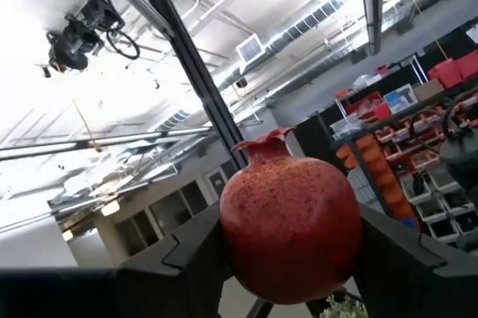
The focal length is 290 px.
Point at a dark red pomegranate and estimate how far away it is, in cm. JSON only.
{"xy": [290, 215], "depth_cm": 8.0}
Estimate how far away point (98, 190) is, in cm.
470.9
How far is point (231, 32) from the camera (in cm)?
348.7
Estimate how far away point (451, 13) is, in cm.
389.9
